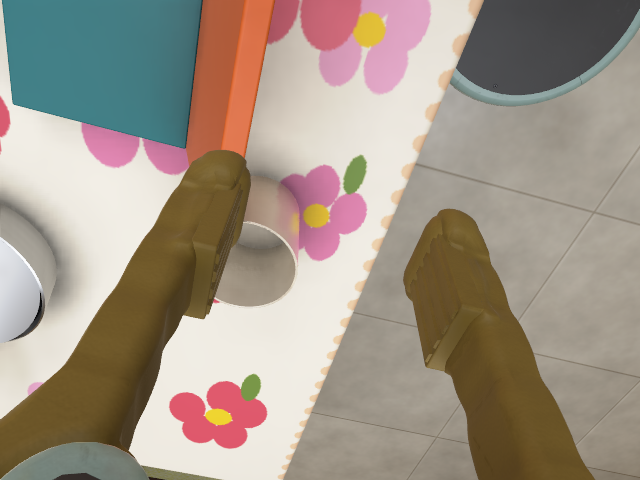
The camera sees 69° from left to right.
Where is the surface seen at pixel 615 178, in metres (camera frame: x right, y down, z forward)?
(0.785, -0.163, 1.231)

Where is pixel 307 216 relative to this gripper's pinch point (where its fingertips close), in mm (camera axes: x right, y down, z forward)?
(-16, -19, 320)

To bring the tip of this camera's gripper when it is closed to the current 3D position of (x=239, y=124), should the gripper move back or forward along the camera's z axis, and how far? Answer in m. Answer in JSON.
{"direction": "forward", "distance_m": 0.105}

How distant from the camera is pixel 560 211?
50.84 inches

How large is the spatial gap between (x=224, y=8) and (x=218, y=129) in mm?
65

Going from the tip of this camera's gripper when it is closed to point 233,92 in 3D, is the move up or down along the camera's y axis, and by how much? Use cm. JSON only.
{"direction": "up", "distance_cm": 6.9}

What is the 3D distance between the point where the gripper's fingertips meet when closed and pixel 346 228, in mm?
327

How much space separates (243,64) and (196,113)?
0.408 ft

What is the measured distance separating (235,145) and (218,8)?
3.39 inches

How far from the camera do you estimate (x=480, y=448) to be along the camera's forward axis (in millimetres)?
90

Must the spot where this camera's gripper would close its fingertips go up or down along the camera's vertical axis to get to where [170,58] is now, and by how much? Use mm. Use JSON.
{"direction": "up", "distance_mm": 133}

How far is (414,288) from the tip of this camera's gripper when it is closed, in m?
0.030

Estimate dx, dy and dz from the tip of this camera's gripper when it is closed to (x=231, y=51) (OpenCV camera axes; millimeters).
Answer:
(-47, -90, 94)

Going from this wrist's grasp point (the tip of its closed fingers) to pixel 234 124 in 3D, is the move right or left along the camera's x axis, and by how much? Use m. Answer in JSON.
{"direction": "left", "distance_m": 0.048}

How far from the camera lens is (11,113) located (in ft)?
1.337

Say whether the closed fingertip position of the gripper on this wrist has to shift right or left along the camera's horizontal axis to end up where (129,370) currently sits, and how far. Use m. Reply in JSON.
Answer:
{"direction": "left", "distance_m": 0.032}

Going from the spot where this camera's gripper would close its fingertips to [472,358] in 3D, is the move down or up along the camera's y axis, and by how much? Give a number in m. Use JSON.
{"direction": "down", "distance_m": 0.030}

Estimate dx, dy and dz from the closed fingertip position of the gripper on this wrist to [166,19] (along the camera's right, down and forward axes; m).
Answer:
(-0.114, -0.155, 0.198)

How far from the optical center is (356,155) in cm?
41.8

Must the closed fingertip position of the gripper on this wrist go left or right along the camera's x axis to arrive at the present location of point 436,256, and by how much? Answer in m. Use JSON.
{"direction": "right", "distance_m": 0.027}
